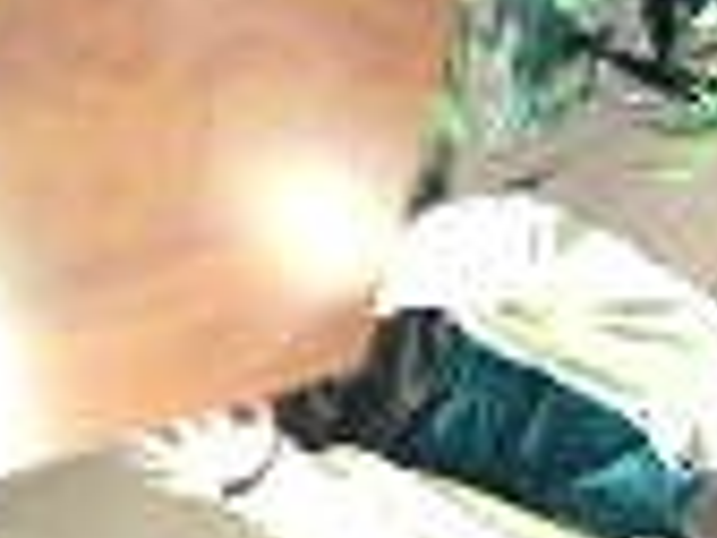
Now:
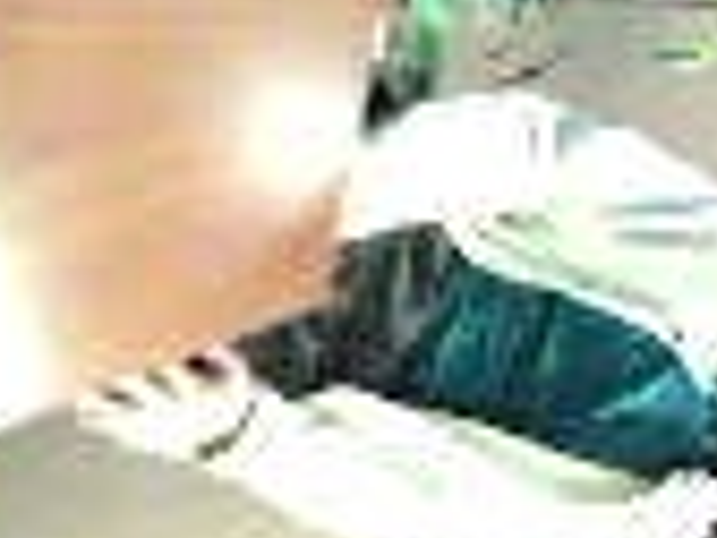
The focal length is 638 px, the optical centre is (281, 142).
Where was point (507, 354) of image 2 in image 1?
[496, 427]
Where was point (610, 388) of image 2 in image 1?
[587, 462]
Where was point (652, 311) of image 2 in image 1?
[630, 397]
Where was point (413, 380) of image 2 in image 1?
[412, 445]
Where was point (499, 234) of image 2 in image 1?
[496, 320]
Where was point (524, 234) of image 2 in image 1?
[519, 322]
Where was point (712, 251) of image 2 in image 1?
[685, 347]
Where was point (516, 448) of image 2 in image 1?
[500, 512]
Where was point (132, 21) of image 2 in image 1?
[269, 165]
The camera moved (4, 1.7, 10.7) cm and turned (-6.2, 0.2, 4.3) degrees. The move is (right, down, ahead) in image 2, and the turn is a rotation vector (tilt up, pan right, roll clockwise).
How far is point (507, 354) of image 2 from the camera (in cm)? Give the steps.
Match in image 1: (496, 427)
Lens distortion: too large to triangulate
Depth ≈ 62.3 cm
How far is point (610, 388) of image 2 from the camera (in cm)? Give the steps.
Match in image 1: (587, 462)
Lens distortion: too large to triangulate
Depth ≈ 57.1 cm
